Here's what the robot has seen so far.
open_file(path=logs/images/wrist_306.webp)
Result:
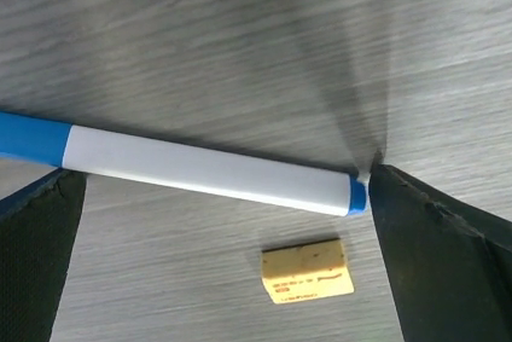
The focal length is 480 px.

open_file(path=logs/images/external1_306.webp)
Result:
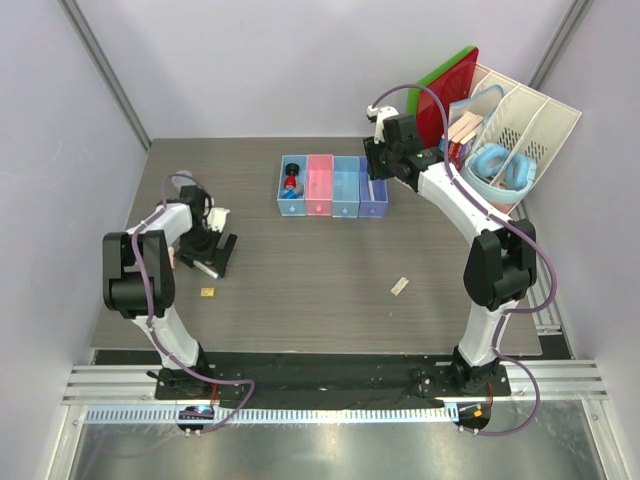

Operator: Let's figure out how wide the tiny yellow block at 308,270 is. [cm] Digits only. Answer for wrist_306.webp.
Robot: 3.2
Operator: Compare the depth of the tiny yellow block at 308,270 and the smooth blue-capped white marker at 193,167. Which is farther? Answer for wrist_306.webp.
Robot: tiny yellow block
